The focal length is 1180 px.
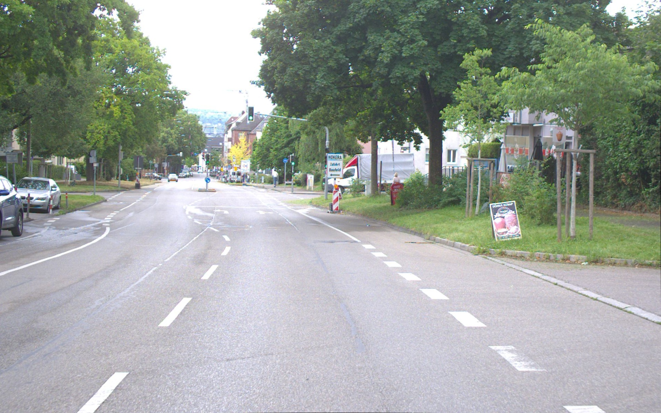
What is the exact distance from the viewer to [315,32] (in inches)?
1848

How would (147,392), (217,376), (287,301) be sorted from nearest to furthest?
(147,392), (217,376), (287,301)

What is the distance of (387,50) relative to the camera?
137ft

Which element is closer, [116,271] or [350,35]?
[116,271]

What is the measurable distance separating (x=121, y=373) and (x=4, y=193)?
21328 millimetres

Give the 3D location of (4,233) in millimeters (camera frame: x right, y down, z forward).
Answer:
(-8063, 785, 29394)

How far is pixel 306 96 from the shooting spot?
167 ft

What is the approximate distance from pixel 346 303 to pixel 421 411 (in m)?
7.08

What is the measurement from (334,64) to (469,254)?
61.1 feet

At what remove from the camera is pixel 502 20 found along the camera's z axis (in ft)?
148

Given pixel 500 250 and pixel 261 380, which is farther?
pixel 500 250

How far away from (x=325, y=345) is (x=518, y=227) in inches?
574

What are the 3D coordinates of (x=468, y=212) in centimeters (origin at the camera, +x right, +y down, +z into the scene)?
(458, 34, 3853)

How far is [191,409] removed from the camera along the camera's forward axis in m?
8.18

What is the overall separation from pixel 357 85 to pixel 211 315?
37.2 m

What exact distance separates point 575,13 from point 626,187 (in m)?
6.82

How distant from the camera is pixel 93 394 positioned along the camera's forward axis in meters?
8.70

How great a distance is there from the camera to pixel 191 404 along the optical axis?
27.2 ft

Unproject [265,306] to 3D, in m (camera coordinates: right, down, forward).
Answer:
(-0.79, 1.31, 14.84)

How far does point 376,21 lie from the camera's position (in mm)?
44336

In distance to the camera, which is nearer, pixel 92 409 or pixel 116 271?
pixel 92 409

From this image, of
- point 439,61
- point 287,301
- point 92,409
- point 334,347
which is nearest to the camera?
point 92,409

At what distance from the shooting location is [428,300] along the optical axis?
15.5 meters
